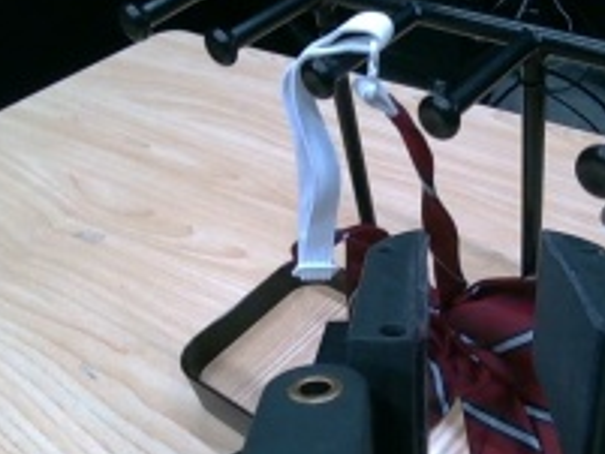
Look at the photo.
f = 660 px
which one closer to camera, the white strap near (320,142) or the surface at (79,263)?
white strap near (320,142)
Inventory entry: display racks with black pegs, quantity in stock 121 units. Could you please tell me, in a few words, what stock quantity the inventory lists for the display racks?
121 units
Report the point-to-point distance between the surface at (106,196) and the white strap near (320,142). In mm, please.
336
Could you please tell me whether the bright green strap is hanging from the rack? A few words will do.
The hanging strap is white, not green.
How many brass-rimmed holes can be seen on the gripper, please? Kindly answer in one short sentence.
There is one brass-rimmed hole.
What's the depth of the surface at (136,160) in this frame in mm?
552
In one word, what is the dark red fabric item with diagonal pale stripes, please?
Tie
